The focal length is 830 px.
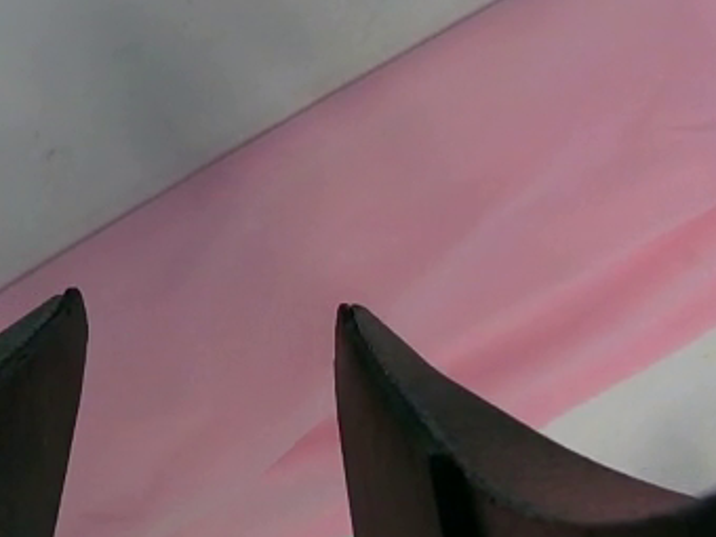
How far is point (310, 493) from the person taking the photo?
1.204ft

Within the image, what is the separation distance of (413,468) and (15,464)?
0.05 m

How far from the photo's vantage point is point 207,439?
0.33 metres

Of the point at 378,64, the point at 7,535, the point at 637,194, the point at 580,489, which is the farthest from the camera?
the point at 637,194

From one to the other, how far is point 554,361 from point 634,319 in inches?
1.64

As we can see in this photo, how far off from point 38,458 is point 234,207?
0.17 m

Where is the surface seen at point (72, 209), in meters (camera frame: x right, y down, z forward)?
(-0.093, -0.019, 0.259)

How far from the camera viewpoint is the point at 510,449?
0.285 ft

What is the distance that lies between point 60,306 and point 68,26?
0.430ft

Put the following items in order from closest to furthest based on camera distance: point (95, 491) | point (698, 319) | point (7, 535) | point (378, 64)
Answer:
point (7, 535) → point (378, 64) → point (95, 491) → point (698, 319)

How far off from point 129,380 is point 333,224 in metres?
0.10

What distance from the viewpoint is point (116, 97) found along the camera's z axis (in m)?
0.25

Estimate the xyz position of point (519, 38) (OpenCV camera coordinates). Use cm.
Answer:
(5.6, -8.1, 29.4)

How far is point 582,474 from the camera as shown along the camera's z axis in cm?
8.1

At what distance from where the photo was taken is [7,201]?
24.9 cm

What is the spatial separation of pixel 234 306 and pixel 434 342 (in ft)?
0.29

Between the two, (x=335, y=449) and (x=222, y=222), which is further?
(x=335, y=449)

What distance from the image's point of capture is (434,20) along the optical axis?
278 millimetres

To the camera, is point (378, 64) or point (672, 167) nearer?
point (378, 64)

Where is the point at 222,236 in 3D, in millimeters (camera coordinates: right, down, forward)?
(-48, -11, 286)

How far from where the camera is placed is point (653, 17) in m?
0.31

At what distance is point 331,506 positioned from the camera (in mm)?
376
